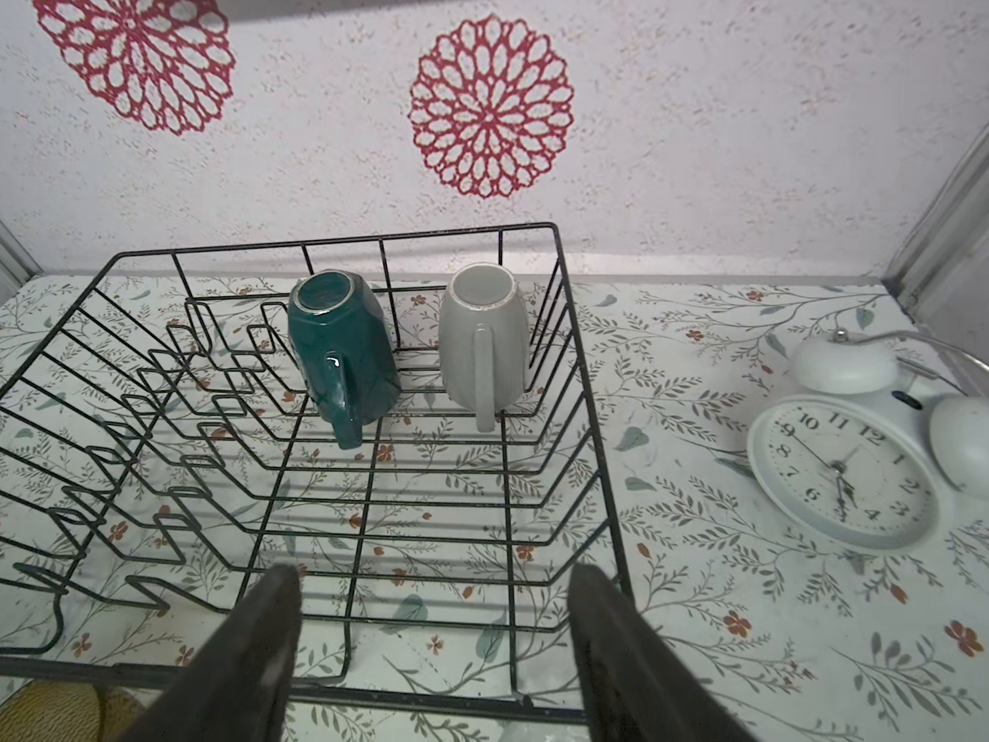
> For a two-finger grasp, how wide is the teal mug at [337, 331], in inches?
Probably around 2.9 inches.
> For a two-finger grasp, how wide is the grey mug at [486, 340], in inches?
Probably around 2.8 inches.
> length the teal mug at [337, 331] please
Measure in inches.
My estimate is 5.0 inches.
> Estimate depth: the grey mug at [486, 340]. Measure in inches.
Roughly 12.9 inches from the viewpoint.
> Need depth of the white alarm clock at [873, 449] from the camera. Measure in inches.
The camera is 10.4 inches from the white alarm clock at [873, 449].
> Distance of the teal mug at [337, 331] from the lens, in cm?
33.4 centimeters from the camera.
